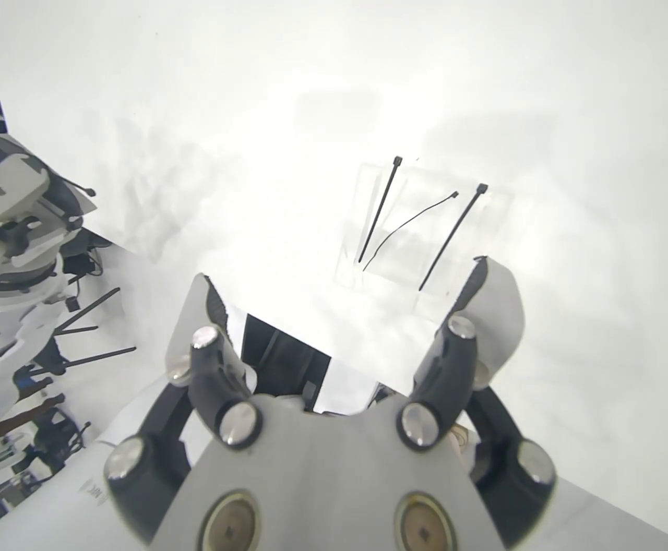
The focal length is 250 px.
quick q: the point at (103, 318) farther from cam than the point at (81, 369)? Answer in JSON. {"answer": false}
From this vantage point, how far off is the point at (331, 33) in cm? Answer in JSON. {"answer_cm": 18.0}
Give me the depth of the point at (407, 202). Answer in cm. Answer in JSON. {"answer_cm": 19.3}
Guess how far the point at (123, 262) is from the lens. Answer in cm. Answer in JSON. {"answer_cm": 175.1}
